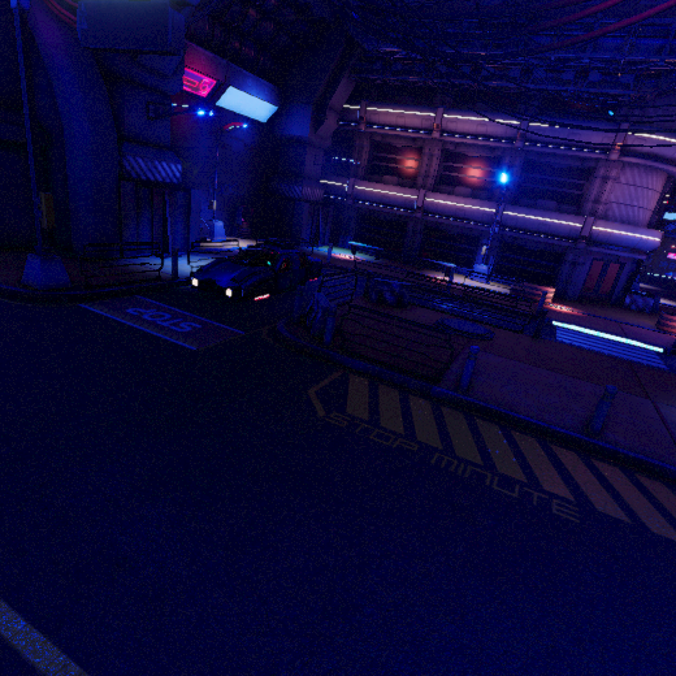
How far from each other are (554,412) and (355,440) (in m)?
4.91

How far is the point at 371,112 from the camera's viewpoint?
2743 centimetres

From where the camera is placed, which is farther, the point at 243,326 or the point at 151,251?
the point at 151,251

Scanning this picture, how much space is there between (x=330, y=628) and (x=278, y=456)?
2.77 m

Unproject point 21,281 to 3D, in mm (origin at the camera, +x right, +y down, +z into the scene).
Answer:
(-8637, -1501, 11603)

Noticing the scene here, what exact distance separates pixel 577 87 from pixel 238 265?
18811mm

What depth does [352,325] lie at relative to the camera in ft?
42.2

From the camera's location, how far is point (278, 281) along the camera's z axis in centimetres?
1401

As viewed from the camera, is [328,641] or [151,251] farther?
[151,251]

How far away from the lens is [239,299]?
12.6m

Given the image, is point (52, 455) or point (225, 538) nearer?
point (225, 538)

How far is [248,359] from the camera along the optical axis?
9668 millimetres

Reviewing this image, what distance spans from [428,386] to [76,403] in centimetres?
683

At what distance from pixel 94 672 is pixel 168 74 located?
19170 mm

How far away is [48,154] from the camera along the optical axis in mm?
15305

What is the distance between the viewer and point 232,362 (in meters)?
9.38

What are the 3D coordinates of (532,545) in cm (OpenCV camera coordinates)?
(259, 278, 536)

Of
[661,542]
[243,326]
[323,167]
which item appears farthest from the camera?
[323,167]

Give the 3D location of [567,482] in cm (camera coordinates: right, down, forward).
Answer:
(391, 249, 689)

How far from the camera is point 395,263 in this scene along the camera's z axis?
2788cm

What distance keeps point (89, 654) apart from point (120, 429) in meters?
3.48

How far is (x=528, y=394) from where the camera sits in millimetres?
9850

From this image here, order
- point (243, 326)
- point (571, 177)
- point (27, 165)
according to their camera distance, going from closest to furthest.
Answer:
1. point (243, 326)
2. point (27, 165)
3. point (571, 177)
